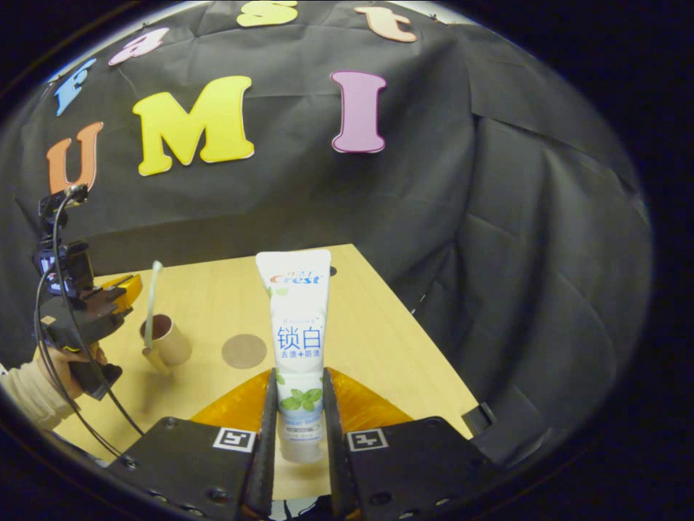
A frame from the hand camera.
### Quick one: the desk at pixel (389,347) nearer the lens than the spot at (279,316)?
No.

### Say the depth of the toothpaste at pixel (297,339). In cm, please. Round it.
12

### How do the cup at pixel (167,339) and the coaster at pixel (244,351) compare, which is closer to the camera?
cup

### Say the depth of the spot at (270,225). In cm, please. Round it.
66

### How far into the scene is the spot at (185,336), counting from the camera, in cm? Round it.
38

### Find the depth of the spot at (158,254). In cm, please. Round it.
56

